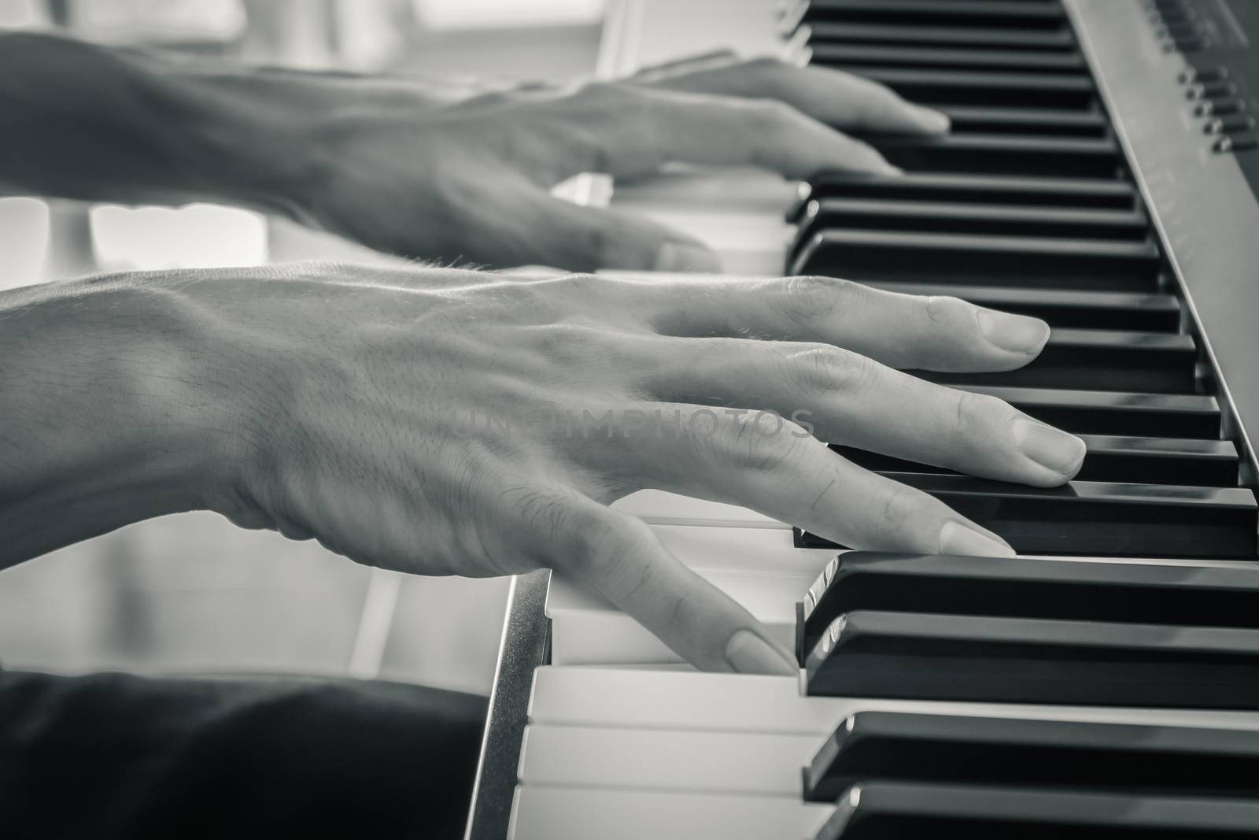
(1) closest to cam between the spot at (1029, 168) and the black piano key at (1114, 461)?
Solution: Closer: the black piano key at (1114, 461)
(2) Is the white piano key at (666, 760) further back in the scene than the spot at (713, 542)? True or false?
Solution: False.
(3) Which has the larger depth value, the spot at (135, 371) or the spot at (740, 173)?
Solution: I'd go with the spot at (740, 173).
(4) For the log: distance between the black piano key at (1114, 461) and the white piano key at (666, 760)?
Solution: Around 11.6 cm, point to point.
